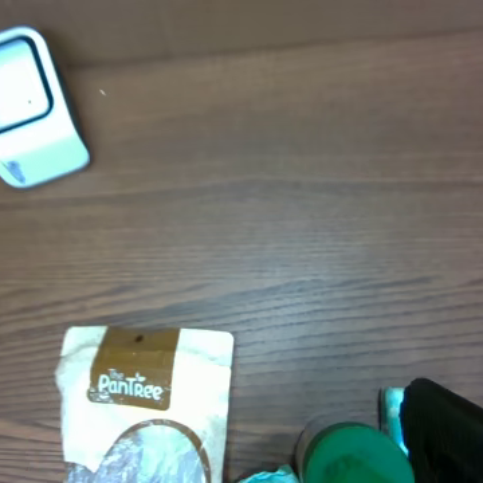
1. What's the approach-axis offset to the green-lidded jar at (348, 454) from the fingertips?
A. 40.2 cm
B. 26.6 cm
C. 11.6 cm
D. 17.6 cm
C. 11.6 cm
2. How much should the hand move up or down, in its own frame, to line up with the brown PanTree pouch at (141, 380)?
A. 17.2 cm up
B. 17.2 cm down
B. 17.2 cm down
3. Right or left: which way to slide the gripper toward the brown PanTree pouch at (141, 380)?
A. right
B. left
B. left
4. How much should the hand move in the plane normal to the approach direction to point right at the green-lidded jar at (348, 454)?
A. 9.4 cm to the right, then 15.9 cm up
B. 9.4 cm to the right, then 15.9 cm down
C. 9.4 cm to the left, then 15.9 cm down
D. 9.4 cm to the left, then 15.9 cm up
B. 9.4 cm to the right, then 15.9 cm down
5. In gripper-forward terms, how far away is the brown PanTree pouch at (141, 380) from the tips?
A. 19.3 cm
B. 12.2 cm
A. 19.3 cm
